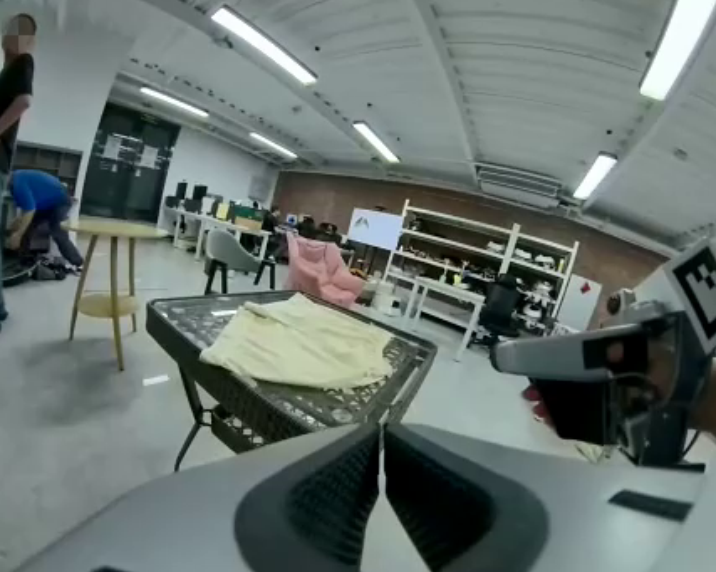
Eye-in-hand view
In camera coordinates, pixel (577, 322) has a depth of 3.16 m.
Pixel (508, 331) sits 3.12 m from the camera.
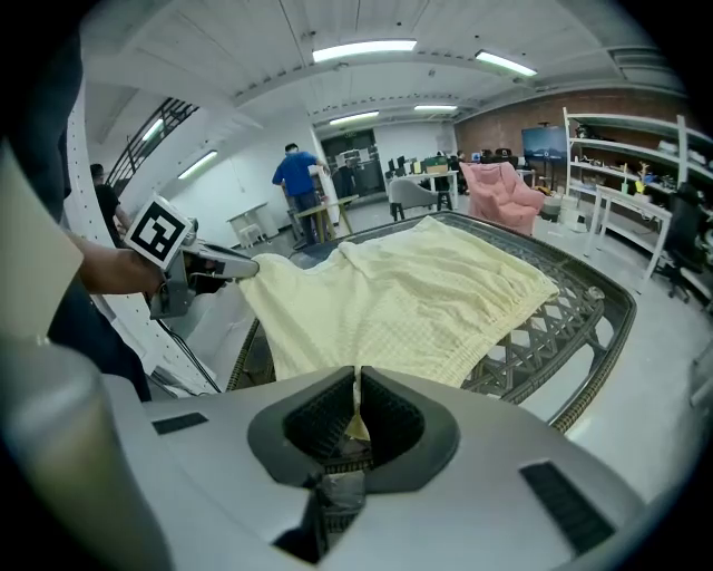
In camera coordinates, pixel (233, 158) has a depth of 2.74 m.
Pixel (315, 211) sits 1.28 m from the camera.
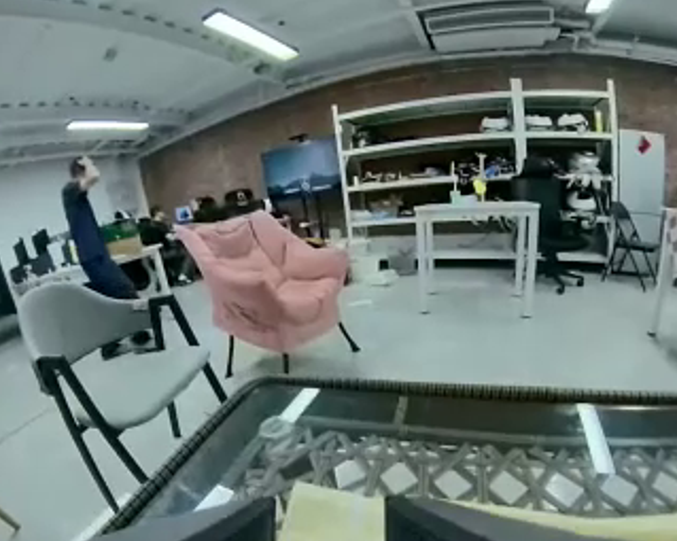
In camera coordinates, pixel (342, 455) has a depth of 0.23 m.
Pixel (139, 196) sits 5.74 m from the camera.
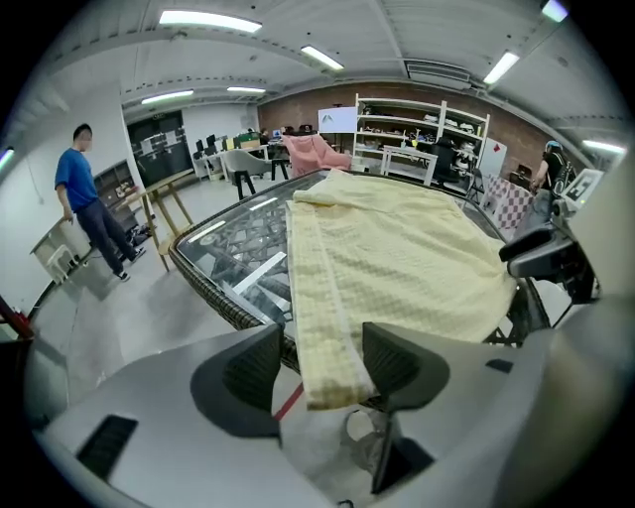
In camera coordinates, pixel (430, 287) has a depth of 0.14 m.
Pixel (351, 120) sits 3.13 m from the camera.
